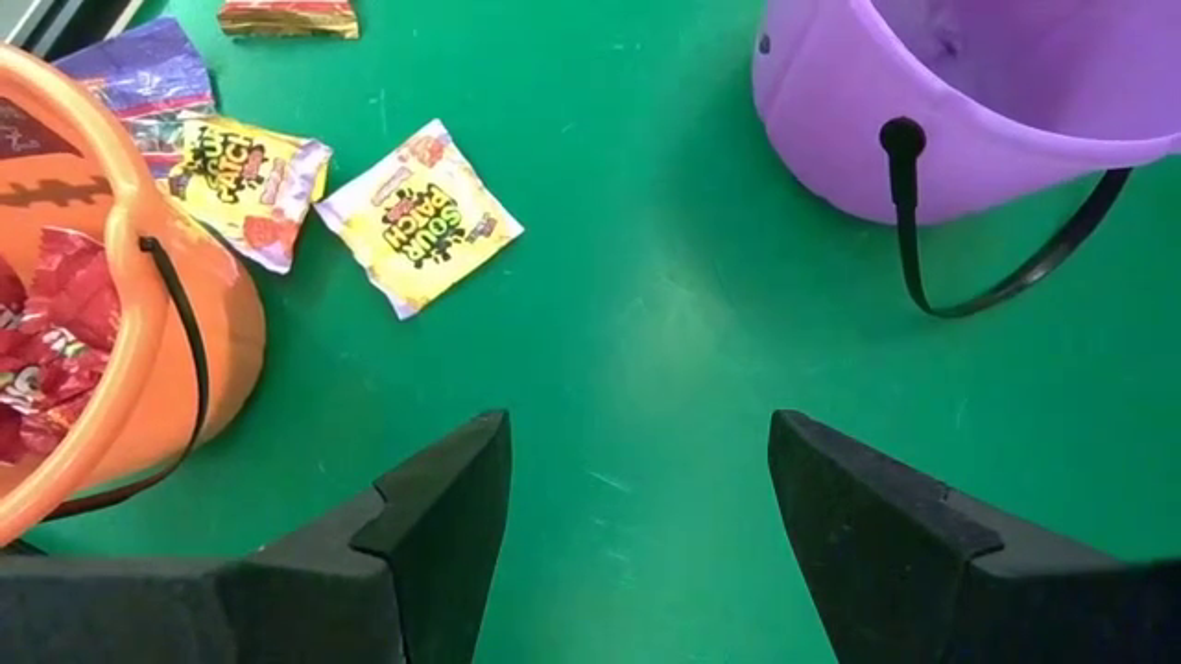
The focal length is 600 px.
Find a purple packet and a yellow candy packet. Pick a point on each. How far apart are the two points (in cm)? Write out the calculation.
Purple packet: at (141, 71), depth ≈ 31.1 cm
Yellow candy packet: at (416, 214), depth ≈ 30.7 cm
Offset across the image ≈ 16.6 cm
Depth offset = 31.1 - 30.7 = 0.4 cm
Straight-line distance = sqrt(offset across the image^2 + depth offset^2) = sqrt(16.6^2 + 0.4^2) = 16.6 cm
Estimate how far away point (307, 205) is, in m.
0.30
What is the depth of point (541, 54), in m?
0.33
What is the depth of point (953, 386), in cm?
31.3
